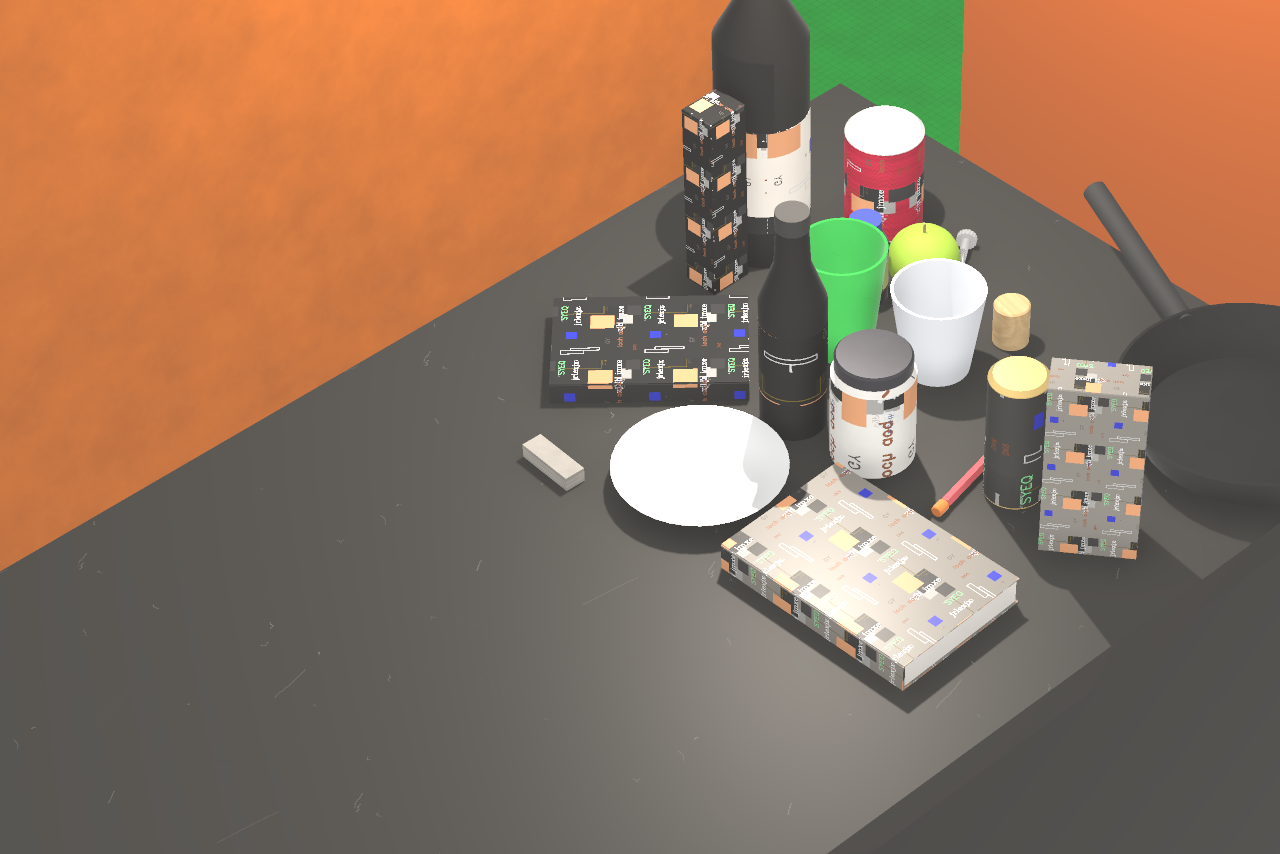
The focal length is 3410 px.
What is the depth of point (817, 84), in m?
4.724
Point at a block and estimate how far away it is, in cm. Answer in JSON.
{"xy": [553, 462], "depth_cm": 295.1}
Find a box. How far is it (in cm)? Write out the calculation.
Position in the image: (1094, 457)
Opposite edges: (1044, 454), (1144, 462)
Size in the image = sqrt((1144 - 1044)**2 + (462 - 454)**2) = 100 px
Real size ~ 8.2 cm
Depth = focal length * real size / size in the image = 3410 * 8.2 / 100 = 279.6 cm
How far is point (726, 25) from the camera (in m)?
3.016
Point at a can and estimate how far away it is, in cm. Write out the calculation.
Position in the image: (1015, 432)
Opposite edges: (985, 430), (1044, 434)
Size in the image = sqrt((1044 - 985)**2 + (434 - 430)**2) = 59 px
Real size ~ 4.9 cm
Depth = focal length * real size / size in the image = 3410 * 4.9 / 59 = 283.2 cm
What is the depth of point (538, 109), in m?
3.306
